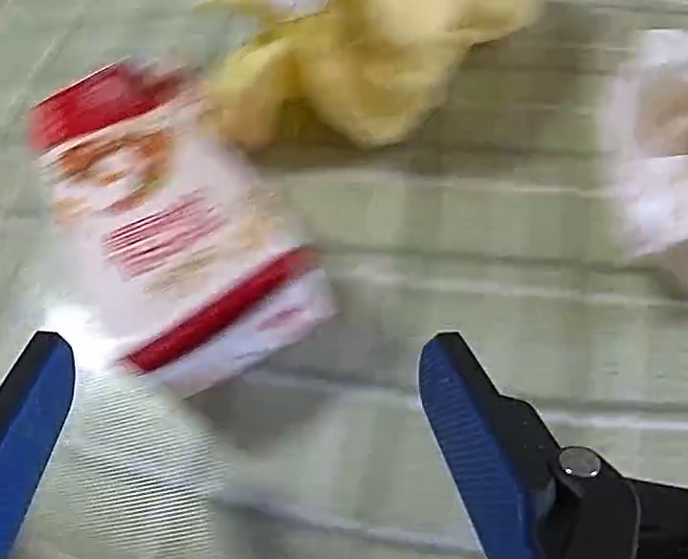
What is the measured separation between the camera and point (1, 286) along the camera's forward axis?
0.569ft

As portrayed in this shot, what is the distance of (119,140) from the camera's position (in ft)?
0.48

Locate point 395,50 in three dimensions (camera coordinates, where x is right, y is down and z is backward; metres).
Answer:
(0.015, -0.058, -0.144)

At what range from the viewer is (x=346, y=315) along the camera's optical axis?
151mm

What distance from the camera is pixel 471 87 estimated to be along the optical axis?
18.0 cm

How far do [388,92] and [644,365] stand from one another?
9.6 centimetres

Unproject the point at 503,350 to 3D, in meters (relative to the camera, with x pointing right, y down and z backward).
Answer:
(0.039, 0.018, -0.139)

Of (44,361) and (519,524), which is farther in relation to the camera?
(44,361)

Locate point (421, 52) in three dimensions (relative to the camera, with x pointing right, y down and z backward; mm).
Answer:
(21, -58, -144)

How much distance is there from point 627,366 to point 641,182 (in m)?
0.04

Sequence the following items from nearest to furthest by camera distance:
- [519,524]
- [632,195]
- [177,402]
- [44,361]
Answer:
[519,524] → [44,361] → [632,195] → [177,402]

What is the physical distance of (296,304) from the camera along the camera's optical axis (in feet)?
0.42

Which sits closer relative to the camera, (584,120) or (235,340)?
(235,340)

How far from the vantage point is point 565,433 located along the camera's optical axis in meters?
0.13

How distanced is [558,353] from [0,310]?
166mm

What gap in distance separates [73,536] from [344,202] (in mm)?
118

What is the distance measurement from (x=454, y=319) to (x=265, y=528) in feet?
0.22

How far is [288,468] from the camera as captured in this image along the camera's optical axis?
13.4cm

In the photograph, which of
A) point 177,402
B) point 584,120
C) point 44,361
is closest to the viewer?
point 44,361

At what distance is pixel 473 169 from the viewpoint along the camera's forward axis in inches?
6.51

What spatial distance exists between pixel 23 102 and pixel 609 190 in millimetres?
231

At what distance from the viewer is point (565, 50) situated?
7.14 inches
